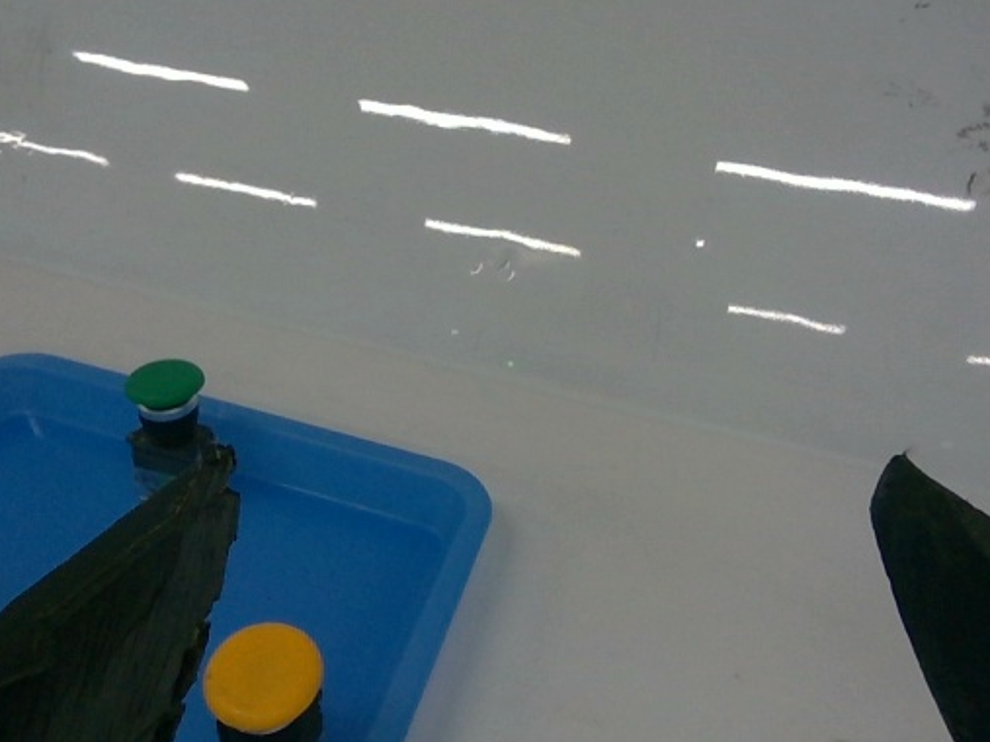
In the end effector frame, the vertical misalignment between the approach axis and the yellow cap is 16.1cm down.
Looking down the gripper's axis, the fingertips are behind the yellow cap by 7.8cm.
From the hand's current position, the yellow cap is to the left.
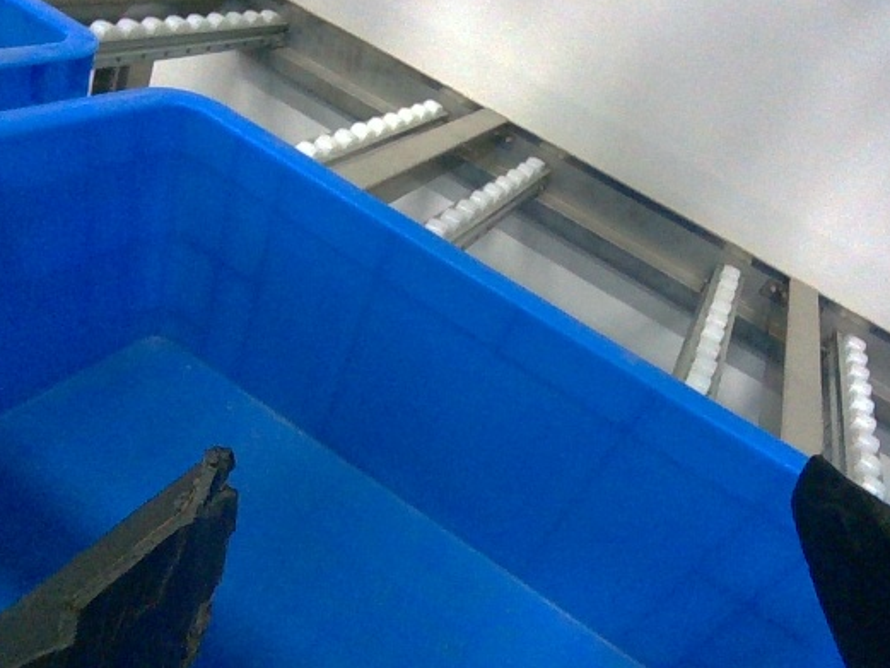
Looking down the gripper's axis, the fingertips are behind the blue box @ [409, 347] by 20.8cm.
From the hand's current position, the blue box @ [409, 347] is to the left.
